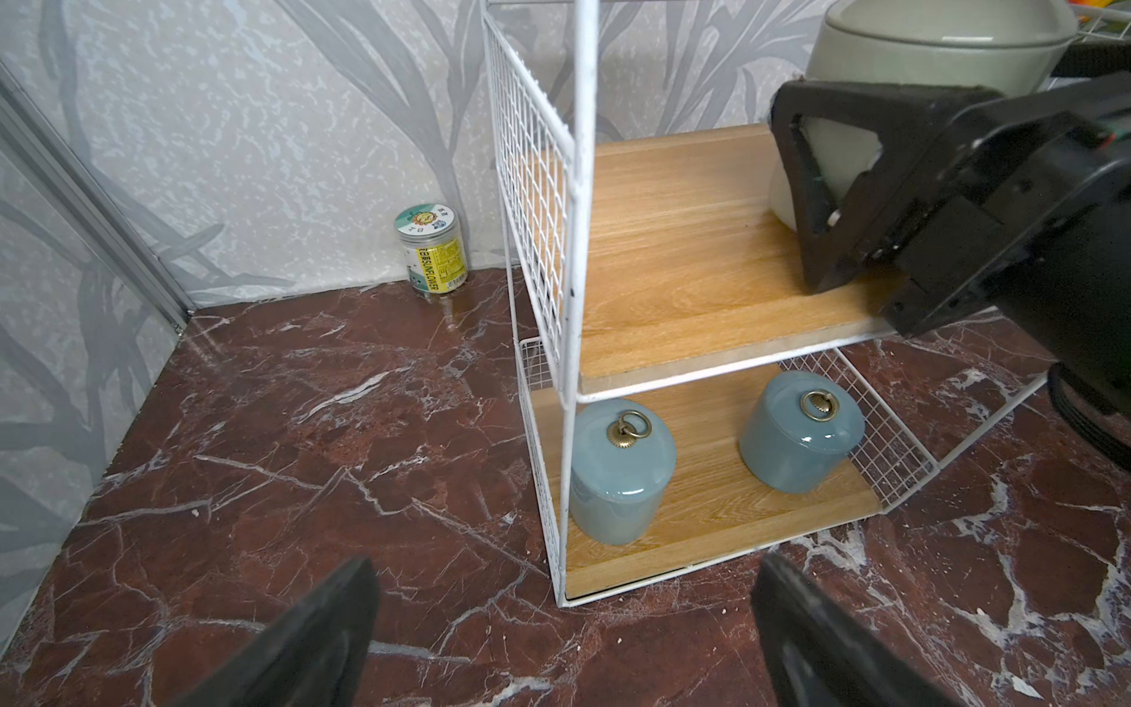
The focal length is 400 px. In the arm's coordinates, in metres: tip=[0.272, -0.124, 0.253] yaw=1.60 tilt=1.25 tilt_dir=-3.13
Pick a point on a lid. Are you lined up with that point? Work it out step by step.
Lid: at (622, 469)
Going straight down, the gripper lands at: (553, 704)
Gap right in the image ~ 0.046 m
Gap up in the image ~ 0.108 m
Image right, in the arm's axes = (cos(yaw), sin(yaw)) = (cos(1.60), sin(1.60)) = (-0.029, 1.000)
Image up, in the arm's axes = (-sin(yaw), cos(yaw)) = (-1.000, -0.029)
Move = gap right * image right + gap up * image up = 0.046 * (-0.029, 1.000) + 0.108 * (-1.000, -0.029) = (-0.109, 0.043) m
New position = tip + move = (0.272, -0.124) + (-0.109, 0.043) = (0.163, -0.081) m
Distance to move = sqrt((-0.109)**2 + 0.043**2) = 0.117 m
Lined up (within 0.02 m)? 0.117 >= 0.02, so no
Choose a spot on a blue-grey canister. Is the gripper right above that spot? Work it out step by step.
Blue-grey canister: at (803, 430)
Going straight down, the gripper lands at: (553, 704)
Gap right in the image ~ 0.191 m
Gap up in the image ~ 0.143 m
Image right, in the arm's axes = (cos(yaw), sin(yaw)) = (cos(1.60), sin(1.60)) = (-0.029, 1.000)
Image up, in the arm's axes = (-sin(yaw), cos(yaw)) = (-1.000, -0.029)
Move = gap right * image right + gap up * image up = 0.191 * (-0.029, 1.000) + 0.143 * (-1.000, -0.029) = (-0.149, 0.187) m
New position = tip + move = (0.272, -0.124) + (-0.149, 0.187) = (0.123, 0.063) m
Distance to move = sqrt((-0.149)**2 + 0.187**2) = 0.239 m
Lined up (within 0.02 m)? 0.239 >= 0.02, so no
